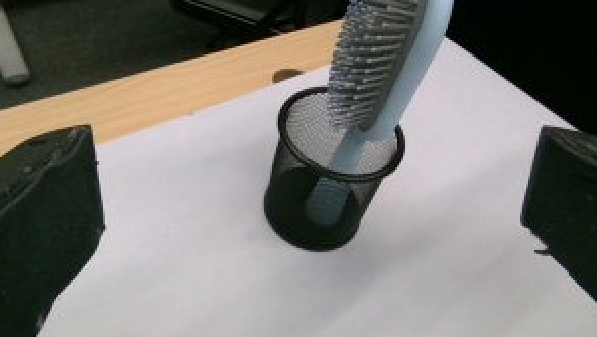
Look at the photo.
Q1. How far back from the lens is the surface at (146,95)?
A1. 45.4 cm.

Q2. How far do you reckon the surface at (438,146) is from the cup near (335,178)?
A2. 22.6 cm.

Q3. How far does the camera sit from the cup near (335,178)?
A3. 27.9 cm.

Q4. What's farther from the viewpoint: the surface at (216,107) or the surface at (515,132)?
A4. The surface at (515,132).

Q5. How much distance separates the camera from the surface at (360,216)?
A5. 34.1 cm.

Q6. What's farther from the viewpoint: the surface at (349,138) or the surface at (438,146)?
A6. The surface at (438,146).

